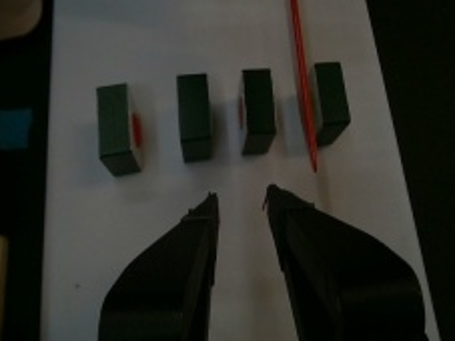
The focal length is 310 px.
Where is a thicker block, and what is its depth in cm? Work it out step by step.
Pixel: (329, 97)
Edge pixels: (313, 105), (345, 101)
Span in pixels = sqrt((345 - 313)^2 + (105 - 101)^2) = 32 px
Real span ≈ 2.0 cm
Distance = focal length * real span / span in pixels = 310 * 2.0 / 32 = 19.4 cm
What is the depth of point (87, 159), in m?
0.214
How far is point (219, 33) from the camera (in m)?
0.243
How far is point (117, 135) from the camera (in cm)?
18.4
